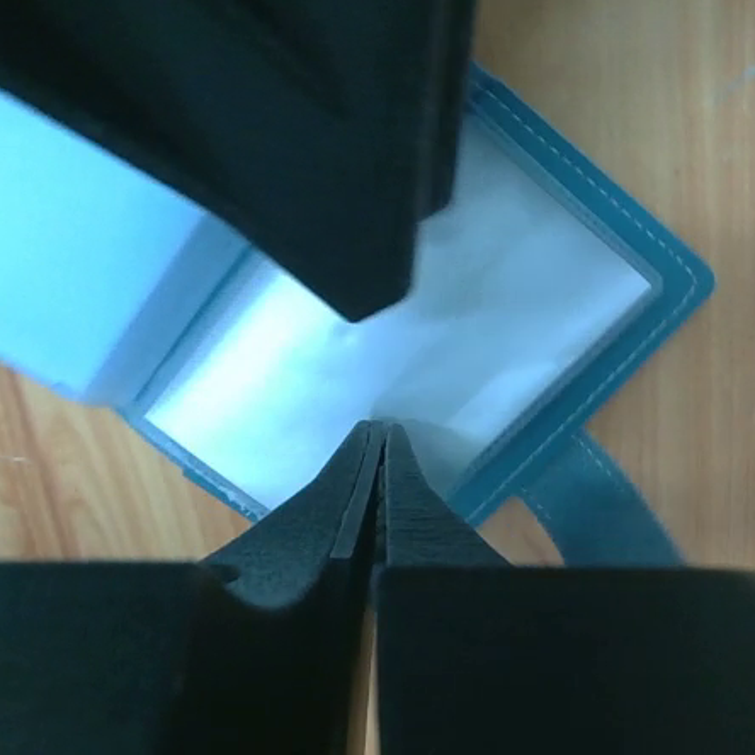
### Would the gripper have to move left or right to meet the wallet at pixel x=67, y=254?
left

